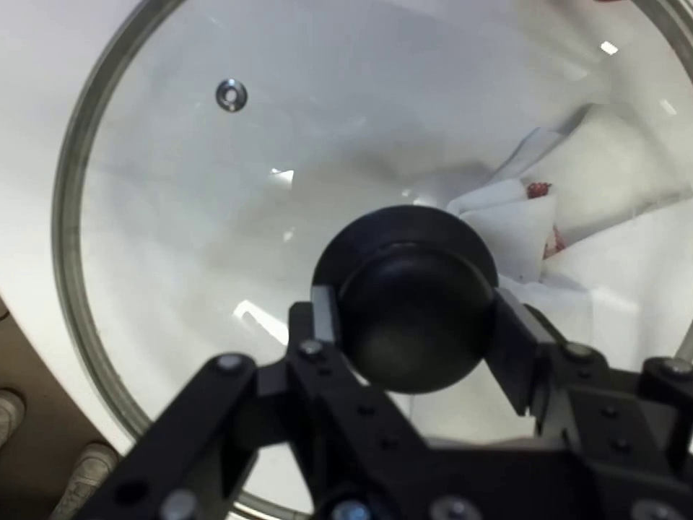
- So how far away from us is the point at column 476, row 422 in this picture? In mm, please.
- 267 millimetres
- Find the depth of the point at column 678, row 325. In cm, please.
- 25.9 centimetres
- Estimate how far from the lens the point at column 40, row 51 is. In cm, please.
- 22.1 centimetres
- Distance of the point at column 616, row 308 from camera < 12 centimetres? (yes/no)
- no
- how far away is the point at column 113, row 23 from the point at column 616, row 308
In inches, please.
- 10.0 inches
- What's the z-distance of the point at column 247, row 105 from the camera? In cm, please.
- 23.3 centimetres
